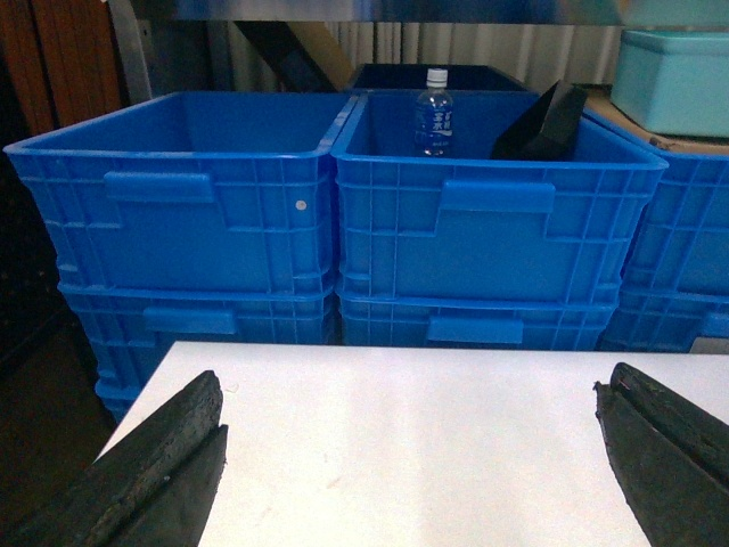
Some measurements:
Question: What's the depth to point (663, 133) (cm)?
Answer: 54.1 centimeters

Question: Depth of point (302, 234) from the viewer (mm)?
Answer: 469 millimeters

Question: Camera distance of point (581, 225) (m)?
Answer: 0.451 meters

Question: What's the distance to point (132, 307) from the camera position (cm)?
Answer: 51.9 centimeters

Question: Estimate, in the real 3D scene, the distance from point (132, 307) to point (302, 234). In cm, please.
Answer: 22.0 centimeters

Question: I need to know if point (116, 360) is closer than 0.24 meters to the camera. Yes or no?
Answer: no

